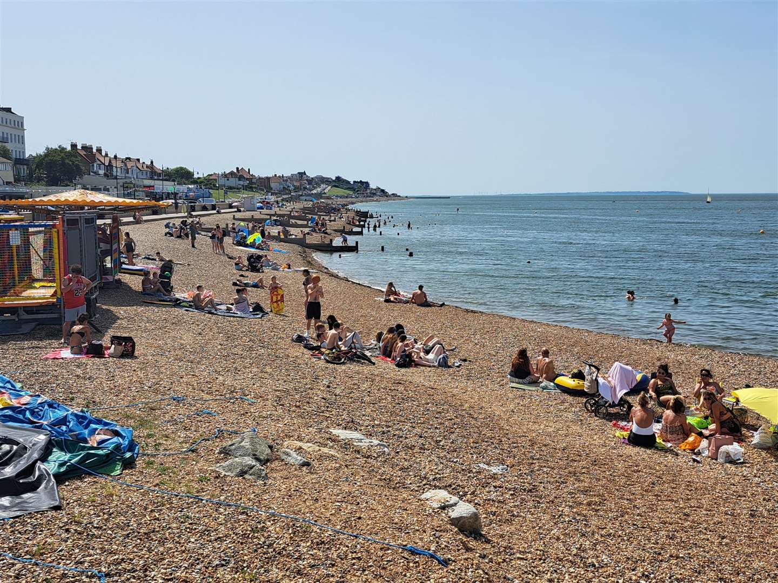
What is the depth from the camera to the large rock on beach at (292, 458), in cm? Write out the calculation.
Opposite edges: (280, 449), (308, 466)
Real size parallel to the image plane ≈ 37.9 cm
Apparent size = sqrt((308 - 280)^2 + (466 - 449)^2) = 33 px
Focal length ≈ 660 px
Depth = focal length * real size / apparent size = 660 * 37.9 / 33 = 758.0 cm
